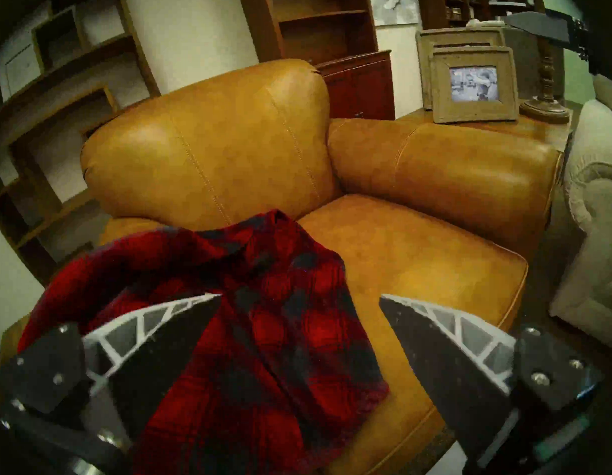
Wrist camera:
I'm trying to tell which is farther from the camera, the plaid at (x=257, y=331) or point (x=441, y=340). plaid at (x=257, y=331)
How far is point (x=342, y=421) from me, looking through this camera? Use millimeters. 278
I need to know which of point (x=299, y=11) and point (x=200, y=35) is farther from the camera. point (x=299, y=11)
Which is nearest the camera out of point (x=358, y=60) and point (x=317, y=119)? point (x=317, y=119)
